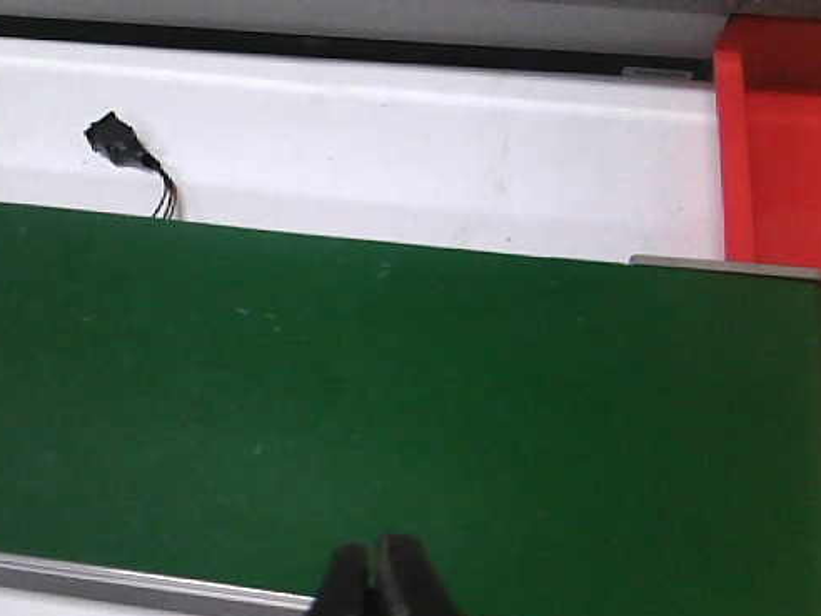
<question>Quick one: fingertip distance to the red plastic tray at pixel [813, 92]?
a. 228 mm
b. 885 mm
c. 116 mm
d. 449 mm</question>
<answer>d</answer>
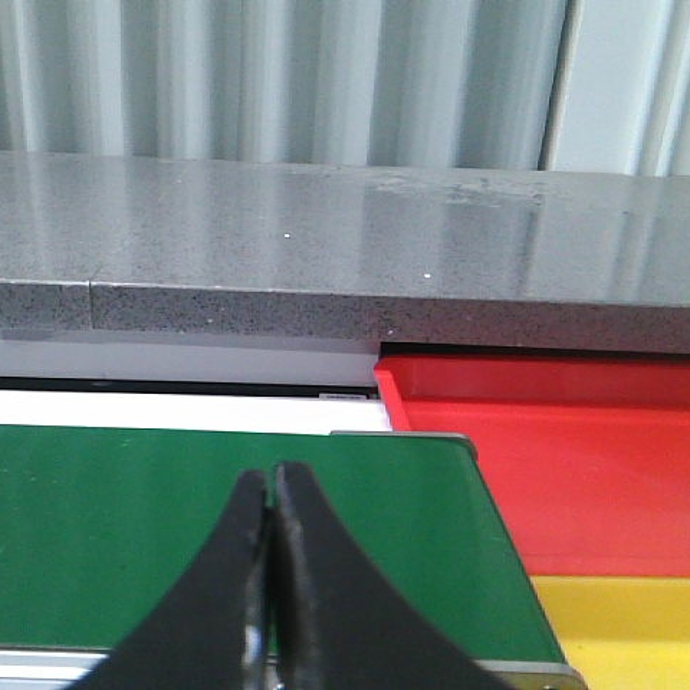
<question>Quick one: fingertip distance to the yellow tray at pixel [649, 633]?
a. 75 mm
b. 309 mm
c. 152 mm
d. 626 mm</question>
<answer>b</answer>
